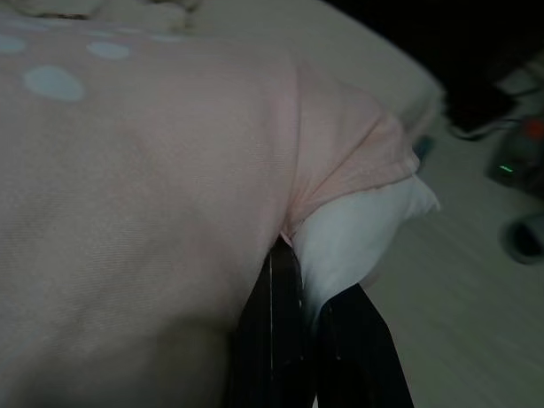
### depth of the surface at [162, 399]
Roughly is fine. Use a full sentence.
The surface at [162, 399] sits 70 mm from the camera.

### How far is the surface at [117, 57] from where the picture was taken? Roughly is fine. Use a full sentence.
The surface at [117, 57] lies at roughly 94 mm from the camera.

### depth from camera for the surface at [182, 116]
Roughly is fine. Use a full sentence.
In camera coordinates, the surface at [182, 116] has a depth of 86 mm.

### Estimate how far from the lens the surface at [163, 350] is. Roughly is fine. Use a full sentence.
The surface at [163, 350] has a depth from the camera of 71 mm.

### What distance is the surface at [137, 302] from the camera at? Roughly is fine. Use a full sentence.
The distance from the camera to the surface at [137, 302] is 69 mm.

